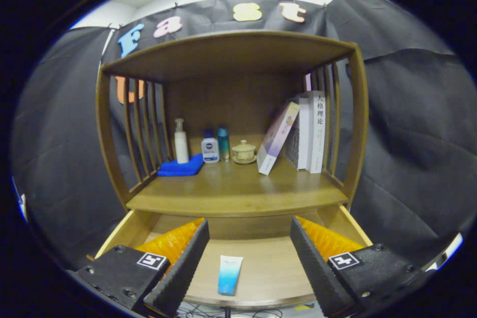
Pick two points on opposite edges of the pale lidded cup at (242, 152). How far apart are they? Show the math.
Actual size ≈ 8.5 cm
Opposite edges: (231, 152), (255, 152)
Size in pixels = 255 - 231 = 24 px
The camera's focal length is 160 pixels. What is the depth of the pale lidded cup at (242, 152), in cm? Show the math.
Depth = focal length × actual size / size in pixels = 160 × 8.5 / 24 = 56.7 cm
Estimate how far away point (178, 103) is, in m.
0.55
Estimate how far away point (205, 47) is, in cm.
25.2
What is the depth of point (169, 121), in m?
0.57
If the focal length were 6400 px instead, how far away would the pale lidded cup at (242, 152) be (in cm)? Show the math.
Depth = focal length × actual size / size in pixels = 6400 × 8.5 / 24 = 2266.7 cm
